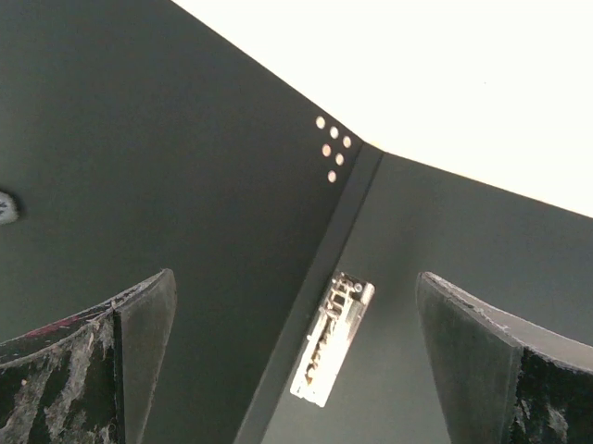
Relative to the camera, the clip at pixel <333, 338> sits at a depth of 33.1 cm.
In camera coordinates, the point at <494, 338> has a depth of 8.7 cm.
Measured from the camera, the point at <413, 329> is 30.7 cm away.
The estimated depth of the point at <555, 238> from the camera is 28.0 cm.
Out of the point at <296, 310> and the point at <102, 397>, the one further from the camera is the point at <296, 310>.
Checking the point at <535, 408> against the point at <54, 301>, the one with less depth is the point at <535, 408>.
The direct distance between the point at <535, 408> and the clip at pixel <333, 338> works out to 26.6 cm.
